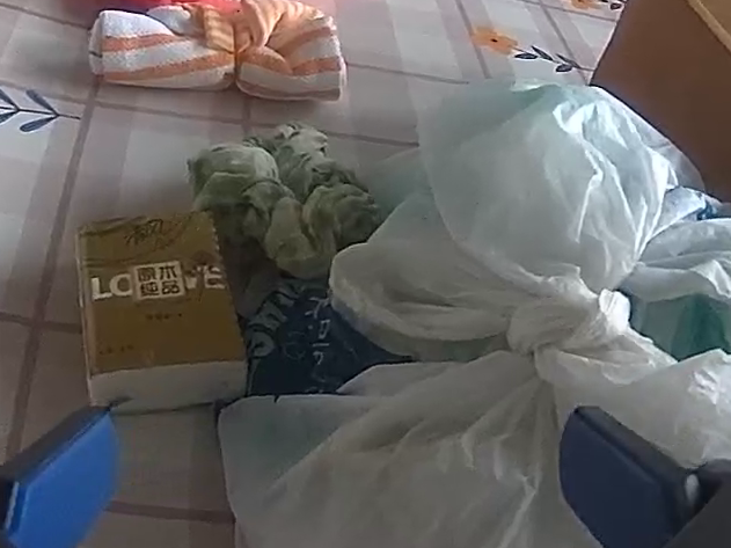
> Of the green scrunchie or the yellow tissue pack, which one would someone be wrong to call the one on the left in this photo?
The green scrunchie.
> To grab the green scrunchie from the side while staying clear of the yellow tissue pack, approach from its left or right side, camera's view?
Right.
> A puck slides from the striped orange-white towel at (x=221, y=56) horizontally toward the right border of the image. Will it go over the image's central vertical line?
Yes.
